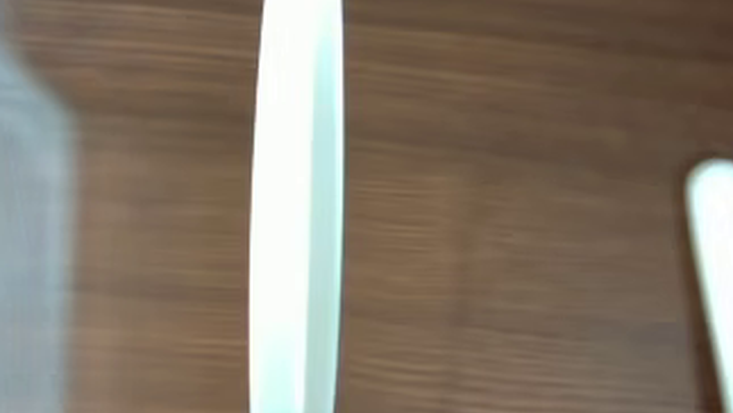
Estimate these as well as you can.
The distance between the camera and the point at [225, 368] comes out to 24 cm.
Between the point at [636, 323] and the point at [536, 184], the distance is 6 cm.
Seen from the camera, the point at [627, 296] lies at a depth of 26 cm.
